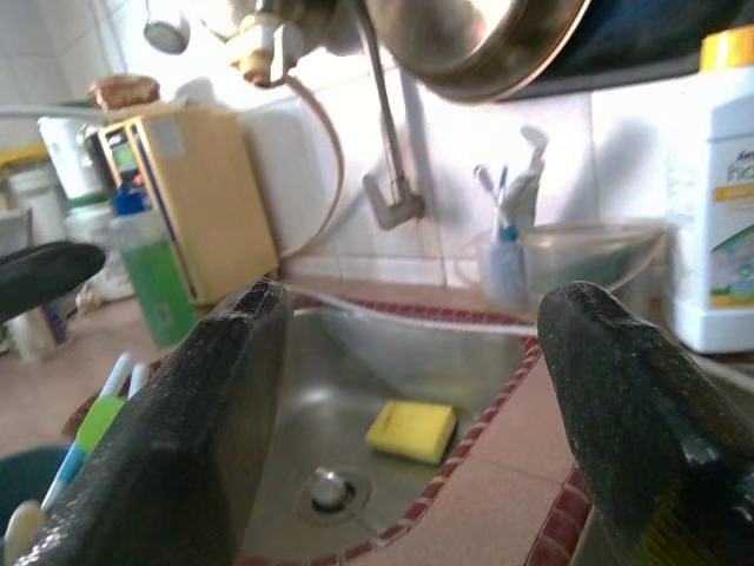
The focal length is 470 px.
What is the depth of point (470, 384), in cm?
53.5
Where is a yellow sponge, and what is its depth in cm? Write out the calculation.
Pixel: (409, 429)
Edge pixels: (404, 455), (418, 402)
Size in pixels = √((418 - 404)² + (455 - 402)²) = 55 px
True size ≈ 6.8 cm
Depth = focal length · true size / size in pixels = 470 · 6.8 / 55 = 58.1 cm
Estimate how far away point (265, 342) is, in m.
0.079
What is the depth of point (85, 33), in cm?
97.2
